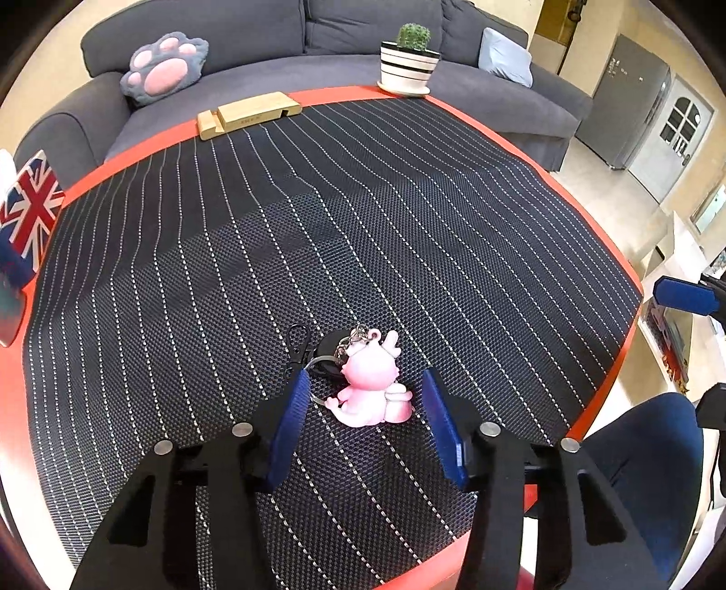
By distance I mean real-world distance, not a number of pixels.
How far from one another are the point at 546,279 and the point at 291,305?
18.7 cm

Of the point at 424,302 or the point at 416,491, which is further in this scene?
the point at 424,302

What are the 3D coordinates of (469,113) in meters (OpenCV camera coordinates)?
(0.324, -0.607, 0.674)

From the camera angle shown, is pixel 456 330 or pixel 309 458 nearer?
pixel 309 458

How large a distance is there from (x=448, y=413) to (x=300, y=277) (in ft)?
0.362

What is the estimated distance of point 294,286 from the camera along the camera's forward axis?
15.4 centimetres

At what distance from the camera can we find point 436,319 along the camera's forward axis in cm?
15.5

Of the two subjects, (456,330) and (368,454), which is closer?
(368,454)

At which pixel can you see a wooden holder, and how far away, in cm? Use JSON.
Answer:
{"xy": [247, 115], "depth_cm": 24.7}

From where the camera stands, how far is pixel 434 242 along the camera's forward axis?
0.186m

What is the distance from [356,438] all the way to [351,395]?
23mm

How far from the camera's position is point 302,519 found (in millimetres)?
95

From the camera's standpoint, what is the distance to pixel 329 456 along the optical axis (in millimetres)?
113

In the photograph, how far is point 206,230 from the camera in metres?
0.161

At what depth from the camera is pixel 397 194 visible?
0.671ft

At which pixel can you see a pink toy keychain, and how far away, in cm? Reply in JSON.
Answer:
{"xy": [372, 390], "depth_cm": 11.3}

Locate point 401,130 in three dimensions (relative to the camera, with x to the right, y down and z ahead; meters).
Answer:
(0.041, -0.205, 0.276)

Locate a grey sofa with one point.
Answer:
[272,41]

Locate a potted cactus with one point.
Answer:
(408, 63)

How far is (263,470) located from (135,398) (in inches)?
4.38

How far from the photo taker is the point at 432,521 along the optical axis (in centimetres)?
9.9
